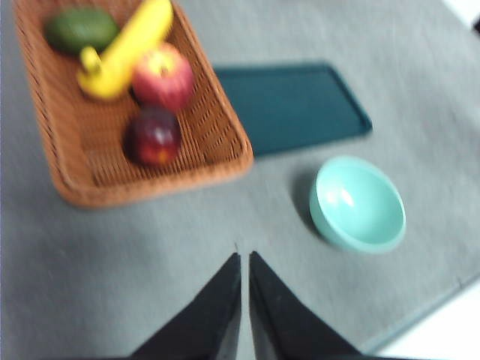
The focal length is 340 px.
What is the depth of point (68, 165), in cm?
30.6
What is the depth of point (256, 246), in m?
0.390
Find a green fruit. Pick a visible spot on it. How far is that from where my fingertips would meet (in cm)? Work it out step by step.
Where the fingertips would meet: at (248, 262), depth ≈ 12.3 cm
Green fruit: at (79, 28), depth ≈ 39.1 cm
Forward = object depth − fingertip depth = 39.1 − 12.3 = 26.8 cm
Right of the fingertips ≈ -19.0 cm
Down from the fingertips ≈ -20.3 cm
Straight-line distance = √(forward² + right² + down²) = √(26.8² + (-19.0)² + (-20.3)²) = 38.6 cm
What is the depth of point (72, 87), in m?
0.401
